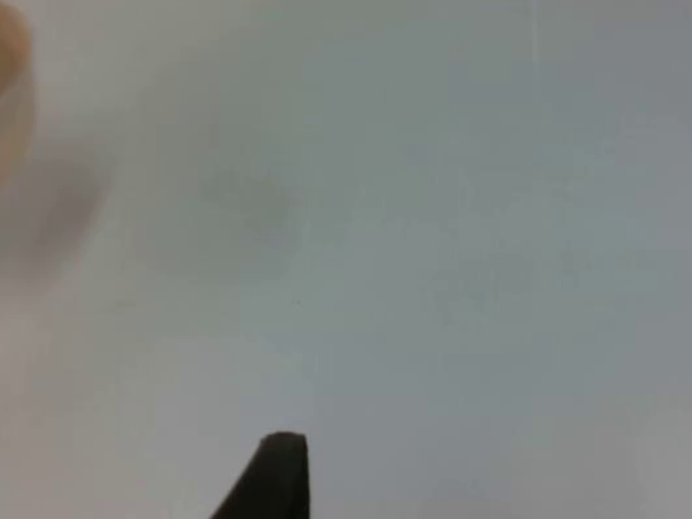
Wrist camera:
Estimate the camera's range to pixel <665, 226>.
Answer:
Around 52.2 cm.
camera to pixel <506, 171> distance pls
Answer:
It's 55.8 cm away.
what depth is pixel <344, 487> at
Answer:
Its depth is about 40.7 cm.
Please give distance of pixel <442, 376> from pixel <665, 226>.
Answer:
Roughly 19.1 cm.
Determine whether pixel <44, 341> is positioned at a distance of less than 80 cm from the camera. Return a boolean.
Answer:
True
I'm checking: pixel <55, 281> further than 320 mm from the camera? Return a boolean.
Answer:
True
